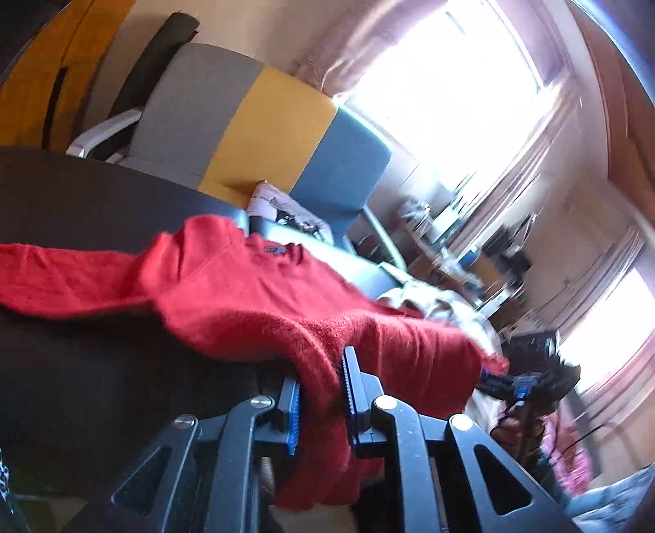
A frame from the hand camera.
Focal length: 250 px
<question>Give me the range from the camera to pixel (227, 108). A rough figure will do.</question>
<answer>Around 74 cm.</answer>
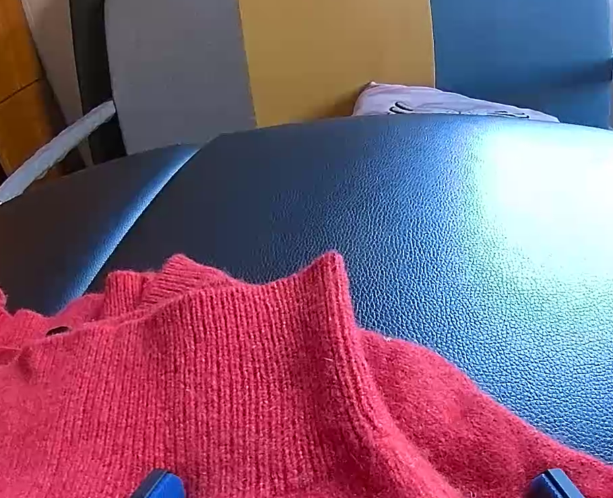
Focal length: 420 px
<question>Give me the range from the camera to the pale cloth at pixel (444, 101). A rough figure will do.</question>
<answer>Around 66 cm.</answer>
